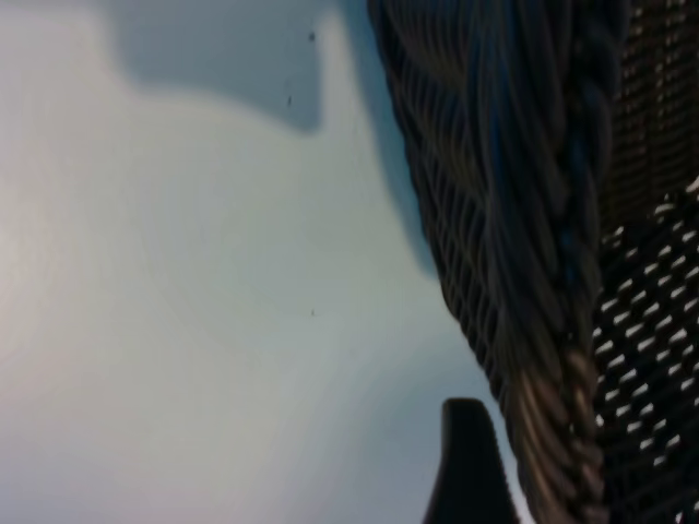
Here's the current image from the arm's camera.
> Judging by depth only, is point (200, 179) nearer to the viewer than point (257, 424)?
Yes
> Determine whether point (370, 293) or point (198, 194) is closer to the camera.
Point (198, 194)
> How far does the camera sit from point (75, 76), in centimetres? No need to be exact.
18 cm
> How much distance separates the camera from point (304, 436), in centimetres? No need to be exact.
27 cm
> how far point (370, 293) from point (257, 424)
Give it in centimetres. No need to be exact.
8 cm
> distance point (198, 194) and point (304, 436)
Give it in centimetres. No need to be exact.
13 cm
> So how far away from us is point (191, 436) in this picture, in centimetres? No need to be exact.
25 cm
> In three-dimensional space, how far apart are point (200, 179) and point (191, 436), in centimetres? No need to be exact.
12 cm
